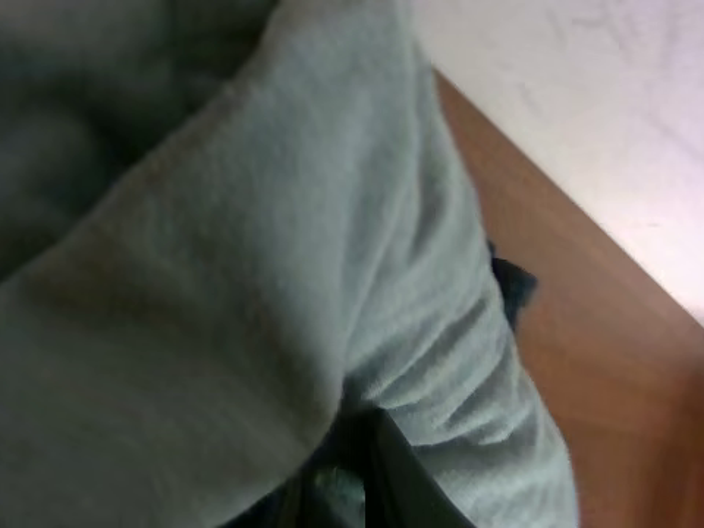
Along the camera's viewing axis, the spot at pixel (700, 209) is 32.3 centimetres out.
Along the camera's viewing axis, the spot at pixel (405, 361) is 10.0 centimetres out.
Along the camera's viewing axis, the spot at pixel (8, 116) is 10.5 centimetres out.
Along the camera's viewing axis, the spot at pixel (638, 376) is 43.9 centimetres out.
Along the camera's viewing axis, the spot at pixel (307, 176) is 8.8 centimetres out.
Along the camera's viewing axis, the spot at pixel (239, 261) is 8.2 centimetres out.
